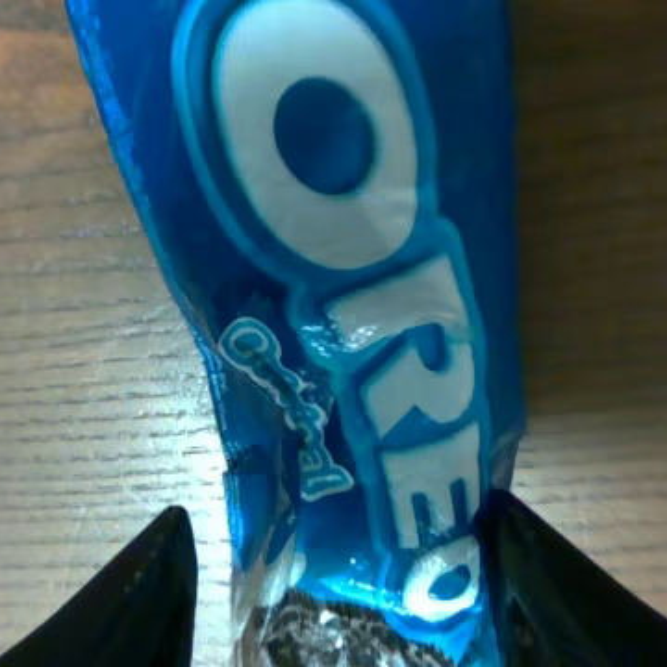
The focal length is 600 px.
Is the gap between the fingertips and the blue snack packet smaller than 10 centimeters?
Yes

